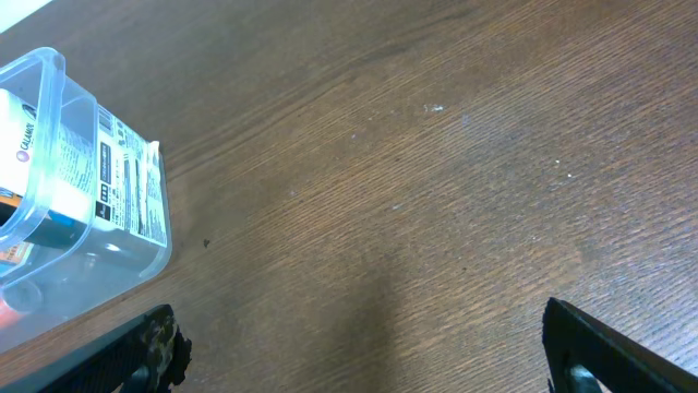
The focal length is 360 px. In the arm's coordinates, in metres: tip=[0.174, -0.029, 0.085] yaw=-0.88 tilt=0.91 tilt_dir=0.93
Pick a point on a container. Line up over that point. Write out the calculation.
Container: at (85, 236)
Where the gripper would land: (401, 344)
Offset right in the image: about -0.150 m
Offset up in the image: about 0.049 m
Image right, in the arm's axes = (cos(yaw), sin(yaw)) = (cos(-0.88), sin(-0.88)) = (0.637, -0.771)
Image up, in the arm's axes = (-sin(yaw), cos(yaw)) = (0.771, 0.637)
Move = offset right * image right + offset up * image up = -0.150 * (0.637, -0.771) + 0.049 * (0.771, 0.637) = (-0.058, 0.147) m
Target = tip + move = (0.174, -0.029) + (-0.058, 0.147) = (0.116, 0.118) m
Length of the move = sqrt((-0.058)^2 + 0.147^2) = 0.158 m
Lined up before moving (within 0.02 m)? 0.158 >= 0.02, so no
